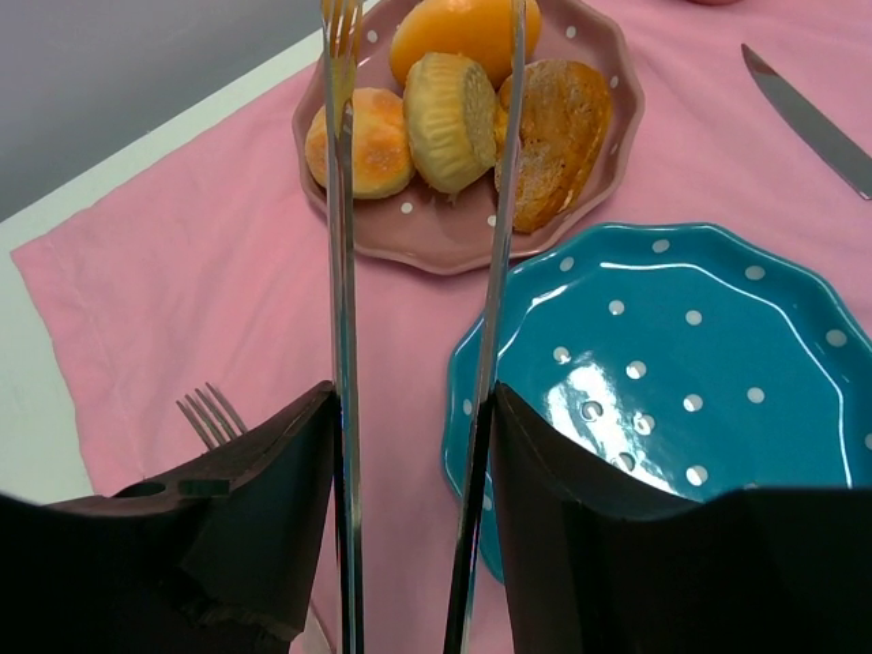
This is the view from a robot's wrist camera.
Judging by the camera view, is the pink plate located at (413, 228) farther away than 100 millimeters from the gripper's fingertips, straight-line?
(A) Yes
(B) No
(A) Yes
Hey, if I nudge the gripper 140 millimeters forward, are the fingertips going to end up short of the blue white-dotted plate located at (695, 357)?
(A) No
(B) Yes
(A) No
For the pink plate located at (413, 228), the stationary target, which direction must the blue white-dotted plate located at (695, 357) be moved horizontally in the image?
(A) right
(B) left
(B) left
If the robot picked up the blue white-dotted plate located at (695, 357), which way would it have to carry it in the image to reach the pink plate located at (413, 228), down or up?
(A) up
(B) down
(A) up
